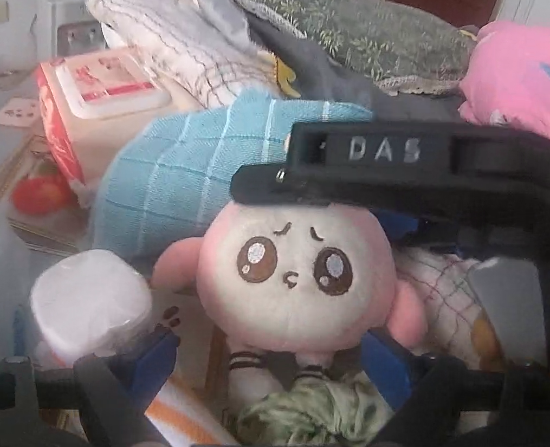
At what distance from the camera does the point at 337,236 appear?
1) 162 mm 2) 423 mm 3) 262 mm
1
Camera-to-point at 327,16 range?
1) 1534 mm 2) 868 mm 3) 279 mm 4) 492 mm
4
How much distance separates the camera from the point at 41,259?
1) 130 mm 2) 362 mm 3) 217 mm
3
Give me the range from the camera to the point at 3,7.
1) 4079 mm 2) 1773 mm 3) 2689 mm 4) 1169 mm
4
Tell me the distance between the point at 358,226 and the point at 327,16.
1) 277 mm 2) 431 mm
2
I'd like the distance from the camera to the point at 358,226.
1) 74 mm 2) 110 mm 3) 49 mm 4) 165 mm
4
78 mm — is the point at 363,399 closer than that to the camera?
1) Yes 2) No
2
